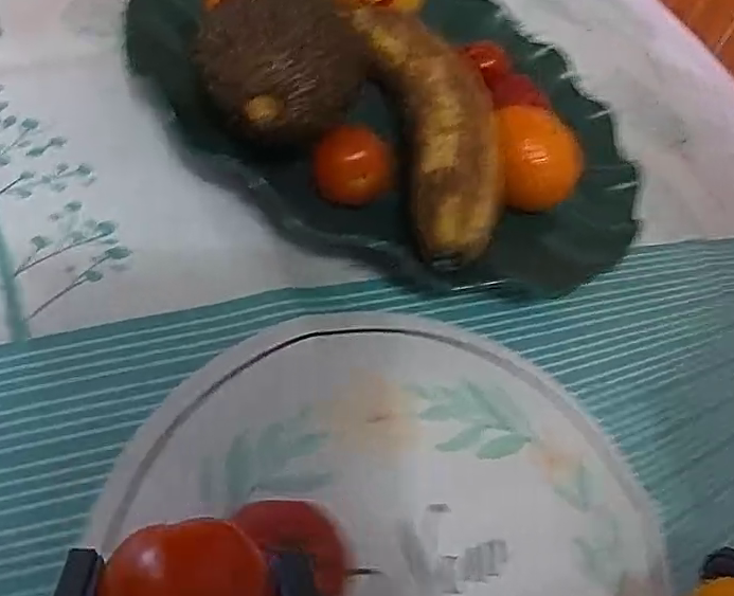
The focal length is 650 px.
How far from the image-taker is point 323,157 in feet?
0.73

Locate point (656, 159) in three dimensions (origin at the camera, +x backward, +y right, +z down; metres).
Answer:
(-0.381, 0.188, -0.091)

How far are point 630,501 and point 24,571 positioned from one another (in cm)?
20.4

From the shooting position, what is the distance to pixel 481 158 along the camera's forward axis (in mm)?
226

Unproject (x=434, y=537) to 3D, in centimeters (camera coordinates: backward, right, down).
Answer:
(-18.2, 2.2, 6.8)

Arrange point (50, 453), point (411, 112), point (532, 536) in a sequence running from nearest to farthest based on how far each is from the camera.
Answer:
point (50, 453)
point (532, 536)
point (411, 112)

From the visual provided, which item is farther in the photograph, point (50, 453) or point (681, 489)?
point (681, 489)

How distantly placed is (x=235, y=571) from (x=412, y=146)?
178 millimetres

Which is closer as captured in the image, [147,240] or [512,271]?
[147,240]

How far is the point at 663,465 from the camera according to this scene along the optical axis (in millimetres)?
238

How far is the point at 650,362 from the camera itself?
26.7 cm

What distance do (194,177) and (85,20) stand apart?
0.12 metres

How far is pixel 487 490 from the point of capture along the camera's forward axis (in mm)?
198

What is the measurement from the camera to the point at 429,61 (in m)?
0.26

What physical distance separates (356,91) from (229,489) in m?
0.14

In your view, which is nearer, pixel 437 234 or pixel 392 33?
pixel 437 234

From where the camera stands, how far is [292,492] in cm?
17.3

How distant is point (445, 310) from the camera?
23.4cm

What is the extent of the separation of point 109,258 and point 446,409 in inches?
4.64

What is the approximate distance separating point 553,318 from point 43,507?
19.7cm

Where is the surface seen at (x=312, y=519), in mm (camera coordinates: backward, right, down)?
(-145, -11, 51)

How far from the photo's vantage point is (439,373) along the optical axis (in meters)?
0.22

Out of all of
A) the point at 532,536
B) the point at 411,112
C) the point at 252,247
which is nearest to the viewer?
the point at 532,536
